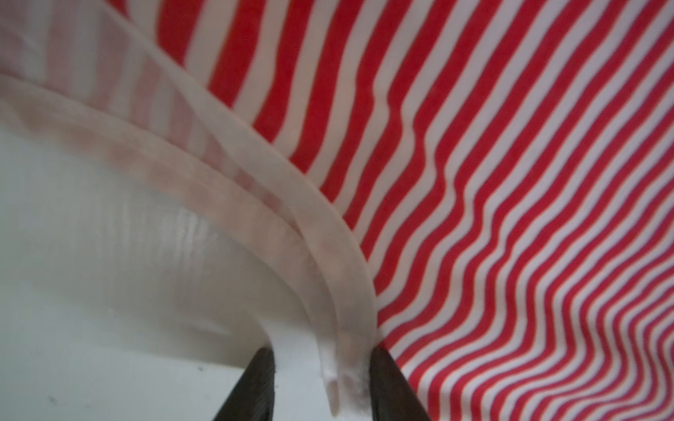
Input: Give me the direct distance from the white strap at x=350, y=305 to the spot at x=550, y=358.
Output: ~9.0 cm
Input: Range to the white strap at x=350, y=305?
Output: ~8.4 cm
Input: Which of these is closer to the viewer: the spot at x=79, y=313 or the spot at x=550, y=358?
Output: The spot at x=79, y=313
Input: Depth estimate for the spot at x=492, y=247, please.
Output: ~8.9 cm
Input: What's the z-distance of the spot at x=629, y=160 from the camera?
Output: ~8.4 cm
